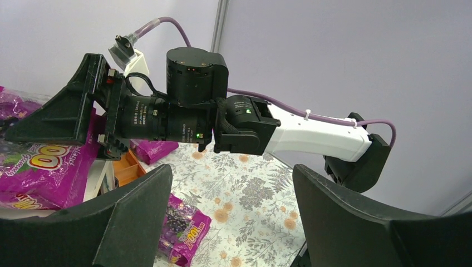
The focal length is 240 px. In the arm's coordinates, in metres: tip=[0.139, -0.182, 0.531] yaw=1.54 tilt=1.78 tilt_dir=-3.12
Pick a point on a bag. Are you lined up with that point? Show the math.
Bag: pixel (43, 169)
Going straight down, the gripper lands: below the image
Offset right in the image ≈ -0.183 m
Offset up in the image ≈ 0.073 m
Image right, in the arm's axes = (cos(yaw), sin(yaw)) = (cos(1.54), sin(1.54)) = (0.031, 1.000)
Image up, in the arm's axes = (-sin(yaw), cos(yaw)) = (-1.000, 0.031)
Move = offset right × image right + offset up × image up = -0.183 × (0.031, 1.000) + 0.073 × (-1.000, 0.031) = (-0.079, -0.181) m
Target = tip + move = (0.139, -0.182) + (-0.079, -0.181) = (0.060, -0.363) m
Distance to move = √((-0.079)² + (-0.181)²) = 0.197 m
Lined up (within 0.02 m)? 0.197 ≥ 0.02, so no
